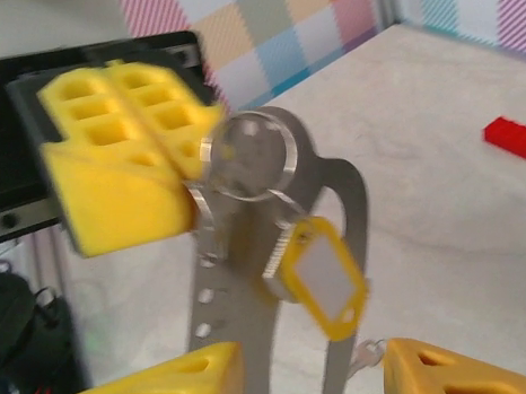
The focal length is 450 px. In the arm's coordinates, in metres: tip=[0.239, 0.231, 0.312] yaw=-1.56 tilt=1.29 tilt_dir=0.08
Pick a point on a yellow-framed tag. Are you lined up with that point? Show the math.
Yellow-framed tag: pixel (322, 278)
Going straight down, the gripper lands: below the image
Gap right in the image ~ 0.000 m
Gap up in the image ~ 0.029 m
Image right, in the arm's axes = (cos(yaw), sin(yaw)) = (cos(-1.56), sin(-1.56)) = (0.011, -1.000)
Image up, in the arm's axes = (-sin(yaw), cos(yaw)) = (1.000, 0.011)
Move = gap right * image right + gap up * image up = 0.000 * (0.011, -1.000) + 0.029 * (1.000, 0.011) = (0.029, 0.000) m
New position = tip + move = (0.239, 0.231) + (0.029, 0.000) = (0.268, 0.231) m
Length of the move = sqrt(0.029**2 + 0.000**2) = 0.029 m
Lined up (within 0.02 m)? 0.029 >= 0.02, so no
